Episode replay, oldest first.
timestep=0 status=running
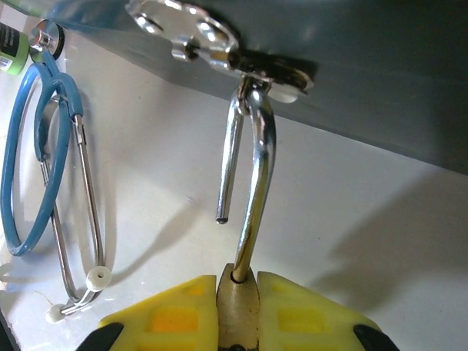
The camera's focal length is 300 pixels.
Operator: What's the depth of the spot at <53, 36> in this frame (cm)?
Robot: 28
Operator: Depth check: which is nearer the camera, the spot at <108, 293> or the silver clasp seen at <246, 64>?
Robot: silver clasp seen at <246, 64>
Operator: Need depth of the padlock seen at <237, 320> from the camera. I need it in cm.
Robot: 7
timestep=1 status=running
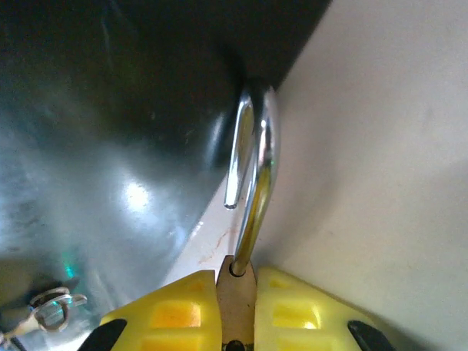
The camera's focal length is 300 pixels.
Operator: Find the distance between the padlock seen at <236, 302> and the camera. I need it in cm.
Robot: 8
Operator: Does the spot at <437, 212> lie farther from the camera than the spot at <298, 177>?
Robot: no
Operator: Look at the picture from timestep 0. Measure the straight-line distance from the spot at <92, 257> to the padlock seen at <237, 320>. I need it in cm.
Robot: 15
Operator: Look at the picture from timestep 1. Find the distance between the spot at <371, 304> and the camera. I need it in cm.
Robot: 7
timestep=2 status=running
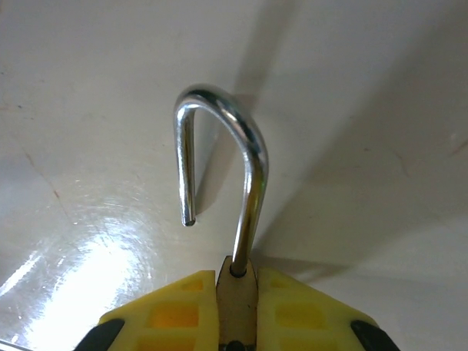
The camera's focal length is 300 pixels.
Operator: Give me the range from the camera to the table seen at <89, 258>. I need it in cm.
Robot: 13
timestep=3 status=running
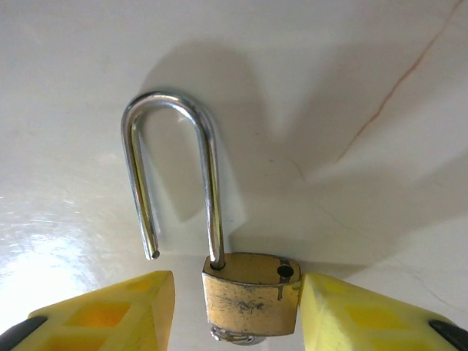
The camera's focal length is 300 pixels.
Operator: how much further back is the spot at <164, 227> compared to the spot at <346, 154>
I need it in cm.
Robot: 2
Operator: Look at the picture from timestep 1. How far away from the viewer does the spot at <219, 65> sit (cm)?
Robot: 7
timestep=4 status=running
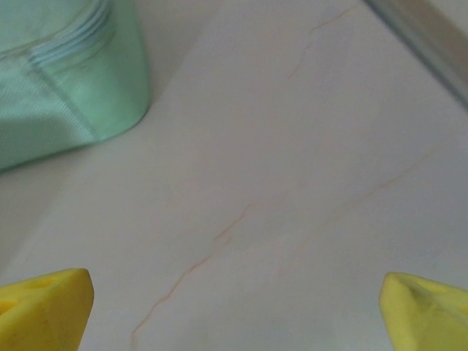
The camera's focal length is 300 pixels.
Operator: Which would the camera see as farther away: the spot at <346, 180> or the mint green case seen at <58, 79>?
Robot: spot at <346, 180>
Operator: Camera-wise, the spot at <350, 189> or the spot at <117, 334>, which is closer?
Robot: spot at <117, 334>
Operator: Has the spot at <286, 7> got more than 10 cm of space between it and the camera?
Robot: yes
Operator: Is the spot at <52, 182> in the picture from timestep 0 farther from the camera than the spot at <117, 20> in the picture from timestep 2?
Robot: yes
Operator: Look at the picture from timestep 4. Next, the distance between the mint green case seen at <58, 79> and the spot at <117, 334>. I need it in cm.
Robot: 15
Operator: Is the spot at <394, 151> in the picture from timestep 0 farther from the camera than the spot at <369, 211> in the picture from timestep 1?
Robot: yes
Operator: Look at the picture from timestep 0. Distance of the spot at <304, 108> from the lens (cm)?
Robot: 9
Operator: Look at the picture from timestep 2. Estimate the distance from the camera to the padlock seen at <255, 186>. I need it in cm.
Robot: 7
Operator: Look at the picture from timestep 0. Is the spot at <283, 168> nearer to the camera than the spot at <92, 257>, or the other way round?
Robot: spot at <283, 168>
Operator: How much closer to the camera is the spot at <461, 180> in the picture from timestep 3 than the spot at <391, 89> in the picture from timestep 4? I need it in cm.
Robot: 17
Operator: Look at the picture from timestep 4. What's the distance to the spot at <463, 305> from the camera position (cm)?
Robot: 7
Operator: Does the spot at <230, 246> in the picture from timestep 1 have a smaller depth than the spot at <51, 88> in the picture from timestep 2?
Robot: no
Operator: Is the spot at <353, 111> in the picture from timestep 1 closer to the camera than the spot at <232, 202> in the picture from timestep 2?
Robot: yes
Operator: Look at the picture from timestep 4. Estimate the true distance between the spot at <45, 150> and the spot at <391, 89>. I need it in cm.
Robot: 27
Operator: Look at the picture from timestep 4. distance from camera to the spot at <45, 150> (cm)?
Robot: 21
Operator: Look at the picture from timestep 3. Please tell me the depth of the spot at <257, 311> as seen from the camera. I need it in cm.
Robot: 9
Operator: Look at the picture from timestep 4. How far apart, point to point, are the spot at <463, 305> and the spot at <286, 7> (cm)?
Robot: 31
